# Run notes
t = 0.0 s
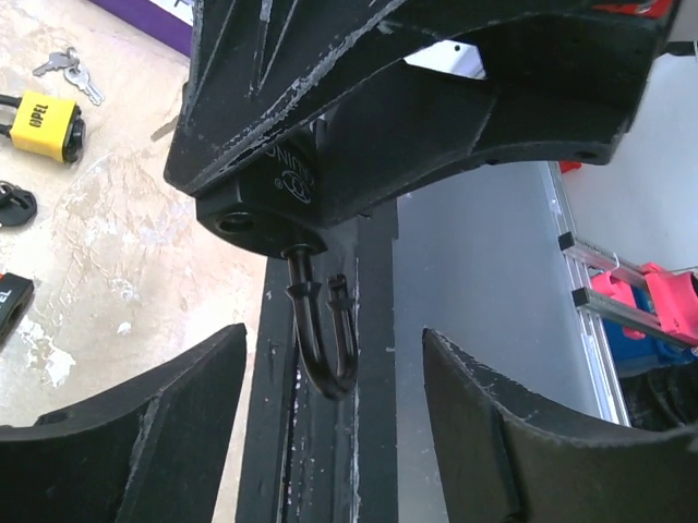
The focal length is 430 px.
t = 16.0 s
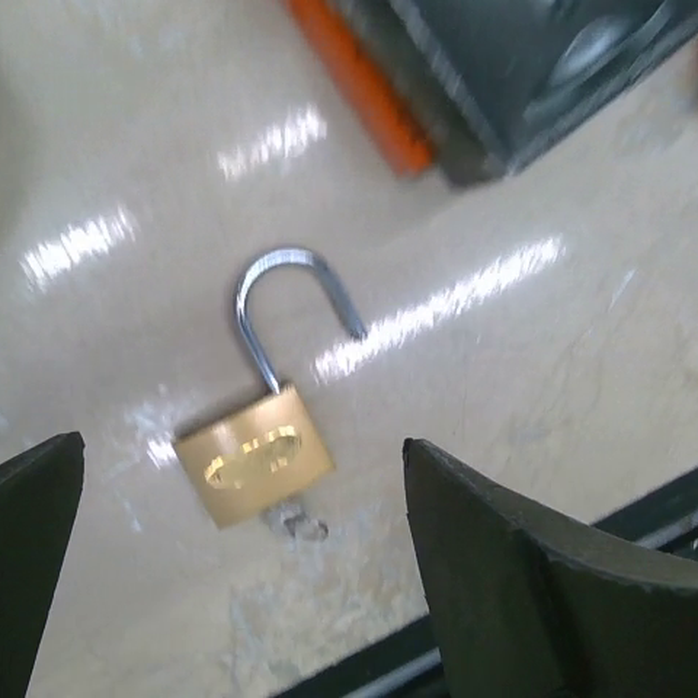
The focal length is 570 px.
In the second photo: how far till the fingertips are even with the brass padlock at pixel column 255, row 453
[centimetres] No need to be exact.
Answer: 7 cm
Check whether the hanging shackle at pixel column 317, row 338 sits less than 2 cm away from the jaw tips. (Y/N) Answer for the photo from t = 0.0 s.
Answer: Y
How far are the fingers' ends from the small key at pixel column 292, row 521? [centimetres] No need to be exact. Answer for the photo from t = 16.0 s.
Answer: 17 cm
